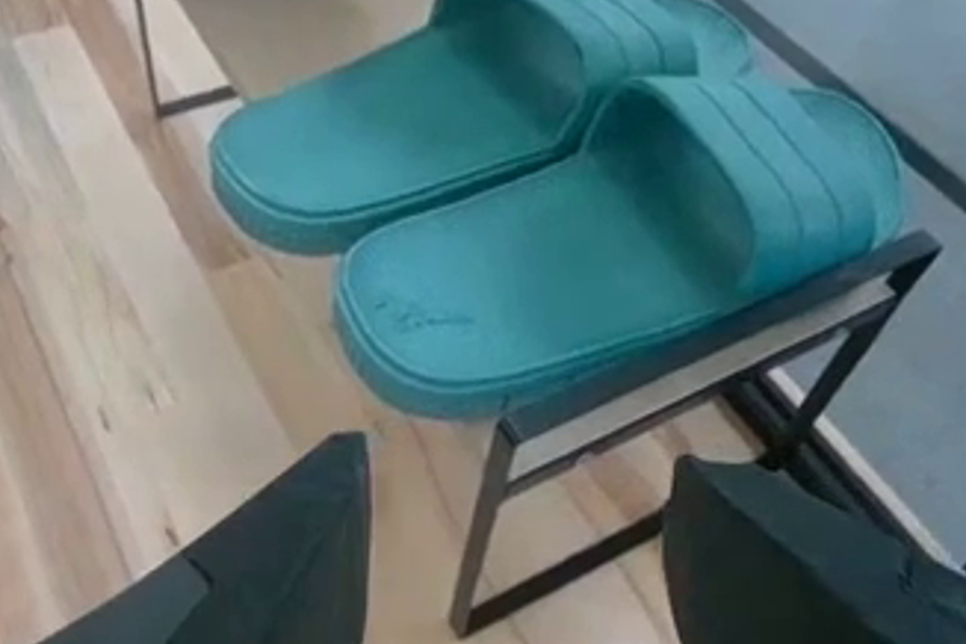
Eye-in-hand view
### If the hand keeps moving straight where it points, how far until the fingertips are level with the teal slide at [453, 110]?
approx. 12.6 in

